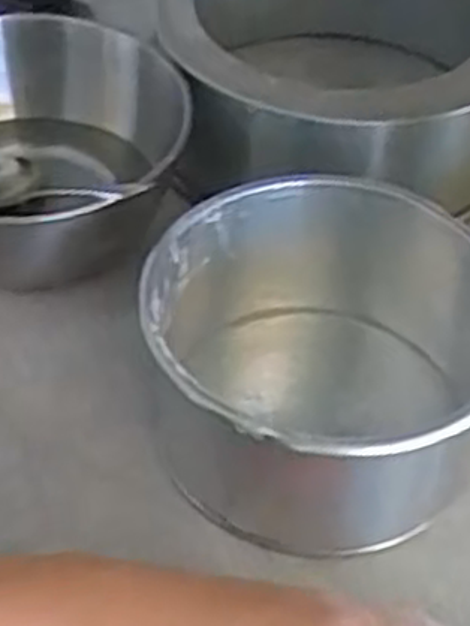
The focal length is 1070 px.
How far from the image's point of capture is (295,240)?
0.50m

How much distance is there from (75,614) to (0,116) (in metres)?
0.33

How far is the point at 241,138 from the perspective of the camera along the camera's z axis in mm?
549

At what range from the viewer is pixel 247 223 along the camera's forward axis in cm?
48.4

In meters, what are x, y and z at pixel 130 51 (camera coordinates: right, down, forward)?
(-0.052, -0.130, 0.542)

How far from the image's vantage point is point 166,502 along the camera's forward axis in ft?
1.47

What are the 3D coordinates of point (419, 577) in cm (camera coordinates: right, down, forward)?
(7.4, 10.6, 43.1)

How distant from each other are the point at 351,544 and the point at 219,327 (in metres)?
0.14

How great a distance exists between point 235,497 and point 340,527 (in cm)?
4.5

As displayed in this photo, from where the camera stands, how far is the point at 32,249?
48.5 centimetres

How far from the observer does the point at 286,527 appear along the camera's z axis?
0.44 metres

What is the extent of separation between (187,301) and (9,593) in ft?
0.65

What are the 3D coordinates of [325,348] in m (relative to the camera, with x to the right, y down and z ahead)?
(0.043, 0.017, 0.512)

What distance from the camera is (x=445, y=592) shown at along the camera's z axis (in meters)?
0.43

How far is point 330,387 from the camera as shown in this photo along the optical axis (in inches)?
19.61

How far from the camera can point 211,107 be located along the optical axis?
0.54 metres
